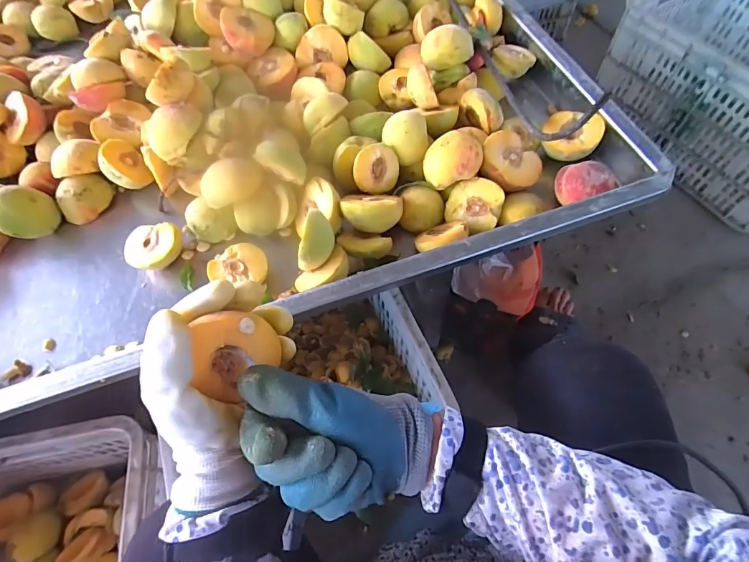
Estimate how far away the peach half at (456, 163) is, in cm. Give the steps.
Endpoints: (447, 132), (447, 188)
True size: about 6.3 cm
Apparent size = 188 - 132 = 56 px
Focal length: about 400 px
Distance from the camera = focal length * true size / apparent size = 400 * 6.3 / 56 = 45.0 cm
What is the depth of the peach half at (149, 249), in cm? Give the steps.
Endpoints: (124, 246), (182, 246)
True size: about 6.7 cm
Apparent size = 182 - 124 = 58 px
Distance from the camera = focal length * true size / apparent size = 400 * 6.7 / 58 = 46.2 cm
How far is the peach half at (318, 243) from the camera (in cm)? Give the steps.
Endpoints: (317, 209), (303, 271)
True size: about 6.3 cm
Apparent size = sqrt((317 - 303)^2 + (271 - 209)^2) = 64 px
Distance from the camera = focal length * true size / apparent size = 400 * 6.3 / 64 = 39.4 cm
